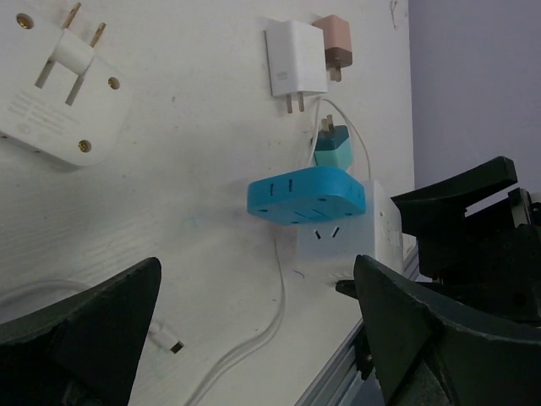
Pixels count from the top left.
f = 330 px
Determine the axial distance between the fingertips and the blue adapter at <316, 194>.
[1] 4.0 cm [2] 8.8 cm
[1]
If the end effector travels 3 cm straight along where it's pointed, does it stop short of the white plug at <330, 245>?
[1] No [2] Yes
[2]
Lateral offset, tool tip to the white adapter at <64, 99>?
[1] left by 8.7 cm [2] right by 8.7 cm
[1]
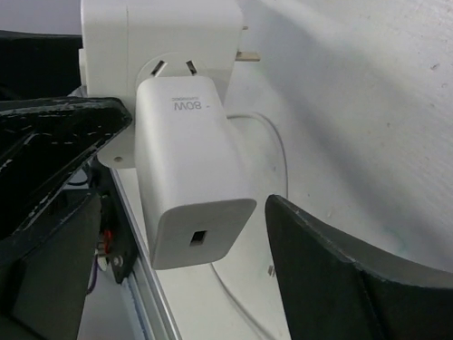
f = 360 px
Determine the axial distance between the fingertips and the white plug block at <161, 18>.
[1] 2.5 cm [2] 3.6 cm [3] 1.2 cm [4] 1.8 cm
[2]
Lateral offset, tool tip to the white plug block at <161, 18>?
Left by 0.7 cm.
